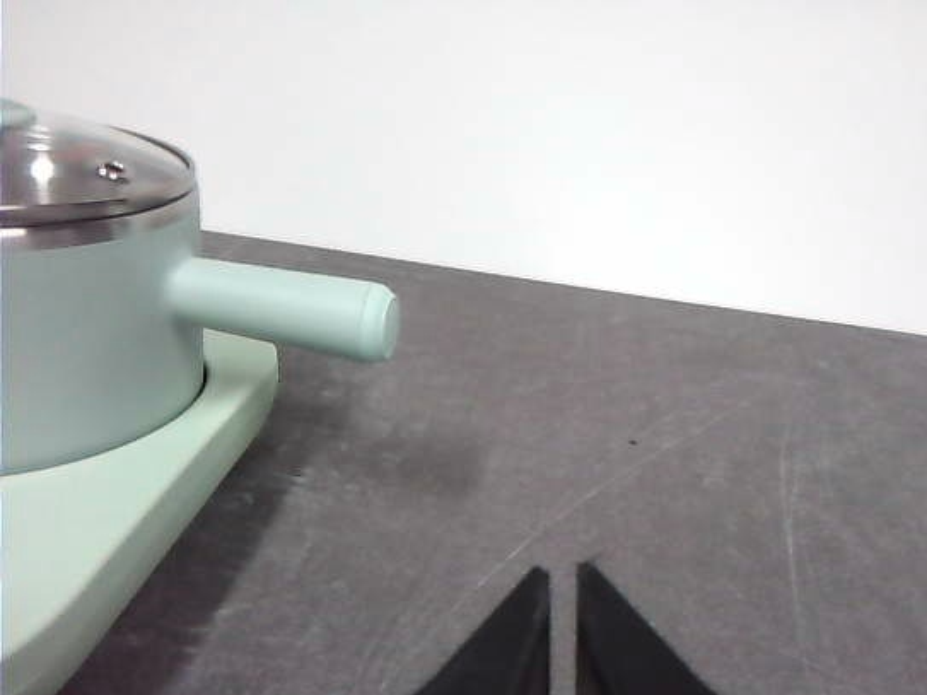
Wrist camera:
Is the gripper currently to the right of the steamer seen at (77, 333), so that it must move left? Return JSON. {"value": true}
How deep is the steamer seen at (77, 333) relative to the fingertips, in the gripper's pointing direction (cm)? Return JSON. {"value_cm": 15}
